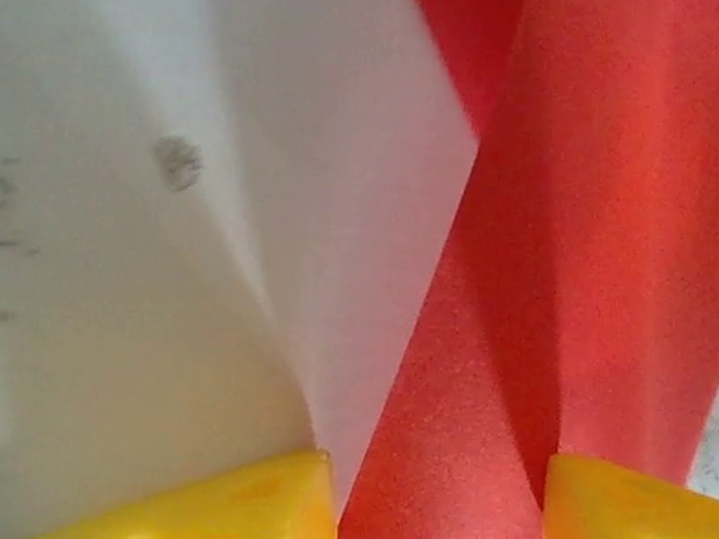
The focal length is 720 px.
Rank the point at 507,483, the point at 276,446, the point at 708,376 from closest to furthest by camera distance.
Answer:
the point at 276,446, the point at 507,483, the point at 708,376

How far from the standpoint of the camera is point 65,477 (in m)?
0.075

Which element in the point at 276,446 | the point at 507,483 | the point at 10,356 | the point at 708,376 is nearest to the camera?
the point at 10,356

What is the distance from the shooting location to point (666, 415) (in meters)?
0.128

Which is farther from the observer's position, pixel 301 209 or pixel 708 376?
pixel 708 376

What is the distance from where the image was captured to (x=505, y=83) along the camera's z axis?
0.084 m

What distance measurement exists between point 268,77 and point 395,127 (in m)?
0.016

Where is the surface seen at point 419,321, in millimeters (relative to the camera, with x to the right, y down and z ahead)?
(8, 7, 92)

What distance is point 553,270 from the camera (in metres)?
0.099

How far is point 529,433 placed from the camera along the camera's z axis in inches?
4.28

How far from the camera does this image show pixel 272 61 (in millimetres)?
69

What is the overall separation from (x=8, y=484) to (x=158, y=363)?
1.7cm

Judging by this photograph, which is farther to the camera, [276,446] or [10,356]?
[276,446]

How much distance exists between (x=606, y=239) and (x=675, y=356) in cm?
3.5

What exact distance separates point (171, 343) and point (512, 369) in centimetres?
5.0

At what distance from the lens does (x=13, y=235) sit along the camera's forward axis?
0.064m

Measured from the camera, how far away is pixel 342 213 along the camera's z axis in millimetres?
80

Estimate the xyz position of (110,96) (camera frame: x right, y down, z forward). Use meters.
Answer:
(-0.021, -0.015, 0.063)

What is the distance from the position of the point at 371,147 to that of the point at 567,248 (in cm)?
3.6

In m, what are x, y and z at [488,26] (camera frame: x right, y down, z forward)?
(0.015, -0.028, 0.080)

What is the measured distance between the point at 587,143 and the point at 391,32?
0.034m

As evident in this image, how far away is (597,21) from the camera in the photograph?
0.285 feet

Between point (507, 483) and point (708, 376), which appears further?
point (708, 376)
